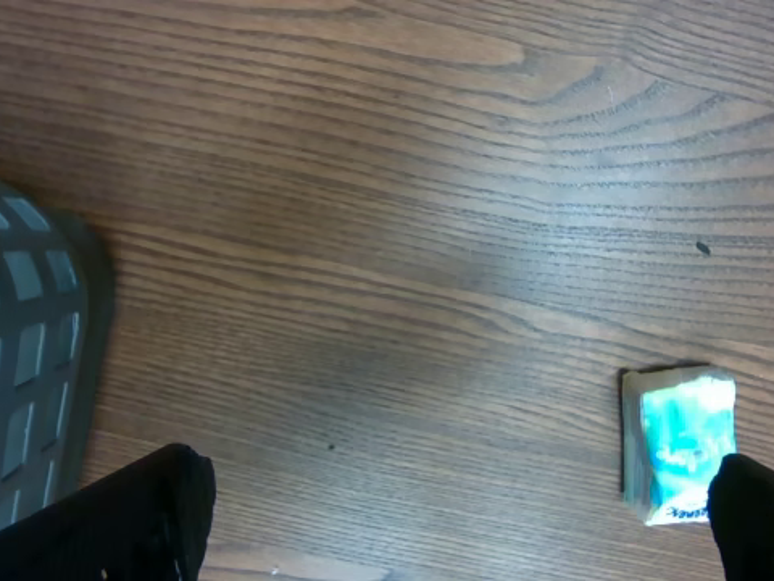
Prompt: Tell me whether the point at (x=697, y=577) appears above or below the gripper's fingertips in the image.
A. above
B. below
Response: B

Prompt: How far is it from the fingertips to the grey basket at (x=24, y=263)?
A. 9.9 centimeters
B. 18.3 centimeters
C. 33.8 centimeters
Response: B

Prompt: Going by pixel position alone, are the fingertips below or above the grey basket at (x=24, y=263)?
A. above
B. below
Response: B

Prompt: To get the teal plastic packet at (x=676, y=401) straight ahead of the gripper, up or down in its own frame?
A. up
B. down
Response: B

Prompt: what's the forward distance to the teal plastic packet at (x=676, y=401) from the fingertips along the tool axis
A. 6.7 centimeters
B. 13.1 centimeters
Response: B

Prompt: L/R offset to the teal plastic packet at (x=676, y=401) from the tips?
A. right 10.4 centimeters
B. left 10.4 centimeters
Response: A

